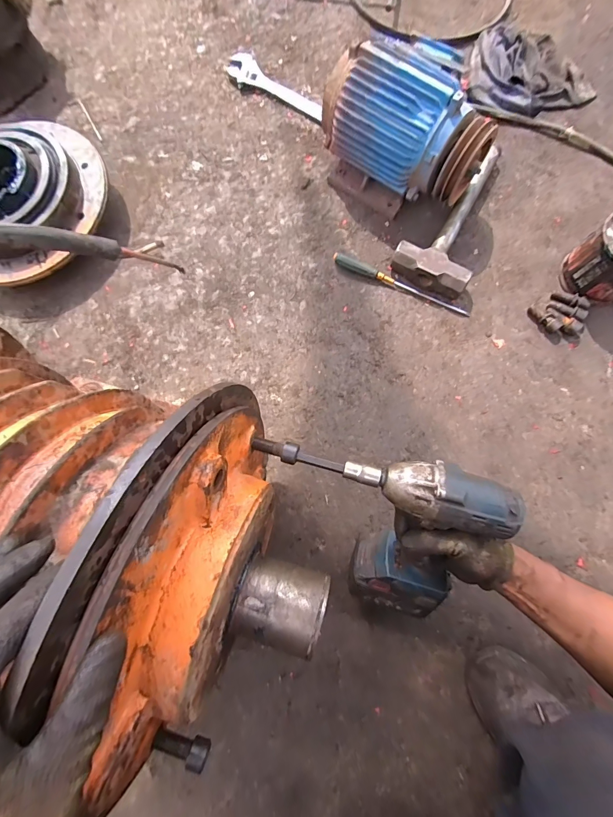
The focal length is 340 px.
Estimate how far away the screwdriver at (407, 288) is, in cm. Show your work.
Edges: (334, 258), (469, 315)
Real span across the view ≈ 26.9 cm
Span in the image = √((469 − 334)² + (315 − 258)²) = 147 px
Depth = focal length × real span ÷ span in the image = 340 × 26.9 ÷ 147 = 62.2 cm
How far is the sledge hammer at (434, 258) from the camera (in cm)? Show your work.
Edges: (493, 145), (421, 289)
Real span across the view ≈ 29.8 cm
Span in the image = √((493 − 421)² + (289 − 145)²) = 161 px
Depth = focal length × real span ÷ span in the image = 340 × 29.8 ÷ 161 = 62.9 cm
